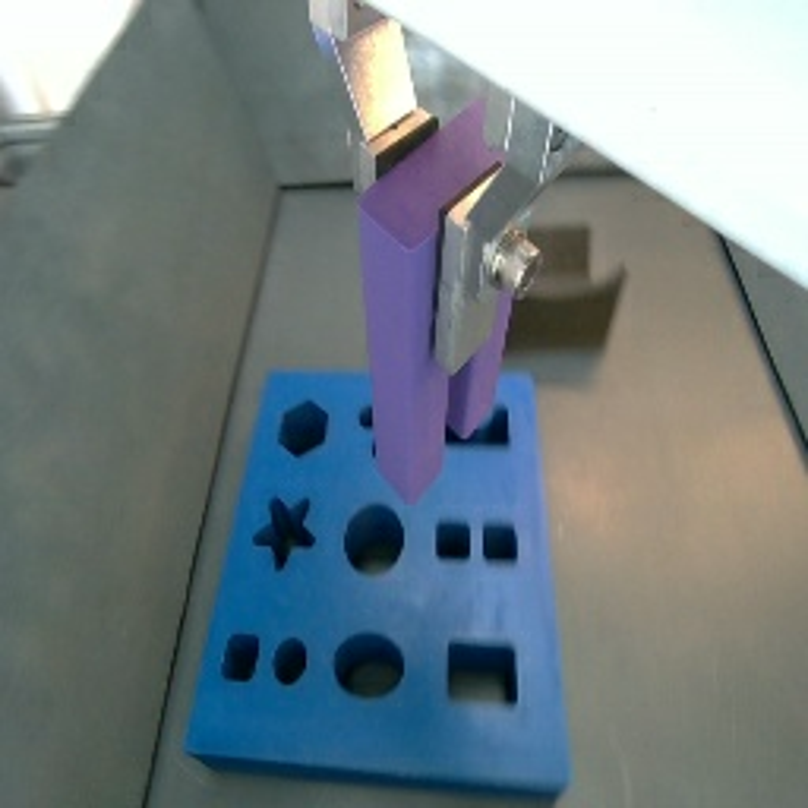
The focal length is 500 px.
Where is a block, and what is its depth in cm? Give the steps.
Pixel: (358, 629)
Edge pixels: (227, 560), (551, 588)
Size in pixels = √((551 - 227)² + (588 - 560)²) = 325 px
Physical size ≈ 22.5 cm
Depth = focal length × physical size / size in pixels = 500 × 22.5 / 325 = 34.6 cm
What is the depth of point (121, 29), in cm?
52.0
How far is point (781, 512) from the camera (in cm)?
39.4
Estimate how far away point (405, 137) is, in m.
0.130
